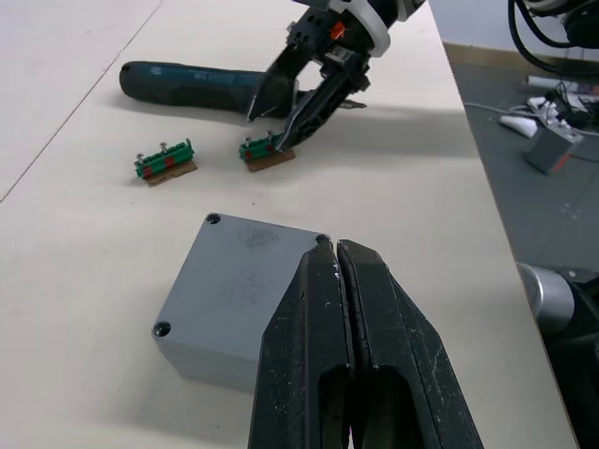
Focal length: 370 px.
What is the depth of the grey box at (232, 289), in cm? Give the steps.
Physical size ≈ 9.1 cm
Endpoints: (194, 379), (261, 222)
Size in the image = √((261 − 194)² + (379 − 222)²) = 171 px
Distance from the camera = focal length × physical size ÷ size in the image = 370 × 9.1 ÷ 171 = 19.7 cm
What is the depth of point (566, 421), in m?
0.205
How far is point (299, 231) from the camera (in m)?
0.203
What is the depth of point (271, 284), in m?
0.182
